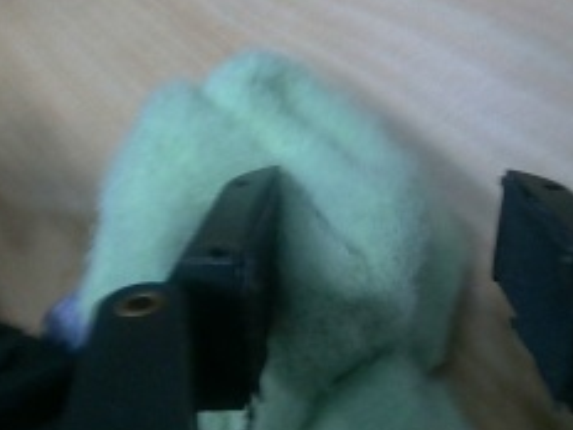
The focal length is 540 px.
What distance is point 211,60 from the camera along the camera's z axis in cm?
16.6

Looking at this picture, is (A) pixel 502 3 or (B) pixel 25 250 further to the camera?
(B) pixel 25 250

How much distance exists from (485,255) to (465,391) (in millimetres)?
30

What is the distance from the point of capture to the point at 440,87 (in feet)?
0.442

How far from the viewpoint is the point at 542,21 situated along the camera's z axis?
0.426 feet

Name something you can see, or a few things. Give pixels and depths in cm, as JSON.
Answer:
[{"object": "sock", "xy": [334, 191], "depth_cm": 9.4}]

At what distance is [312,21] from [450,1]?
4.0 cm

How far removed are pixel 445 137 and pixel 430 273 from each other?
4.1cm

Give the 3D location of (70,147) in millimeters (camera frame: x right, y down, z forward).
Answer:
(-68, -22, 175)

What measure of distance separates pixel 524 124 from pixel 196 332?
9.3 cm

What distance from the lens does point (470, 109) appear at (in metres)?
0.130

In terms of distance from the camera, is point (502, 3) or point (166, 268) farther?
point (502, 3)

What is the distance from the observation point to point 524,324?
85 mm

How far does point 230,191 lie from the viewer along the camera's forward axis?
88 millimetres

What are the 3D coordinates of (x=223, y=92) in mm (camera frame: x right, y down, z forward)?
(-11, -22, 98)

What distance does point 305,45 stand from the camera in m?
0.155

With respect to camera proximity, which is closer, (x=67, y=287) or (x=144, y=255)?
(x=144, y=255)

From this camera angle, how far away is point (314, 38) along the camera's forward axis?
154 millimetres
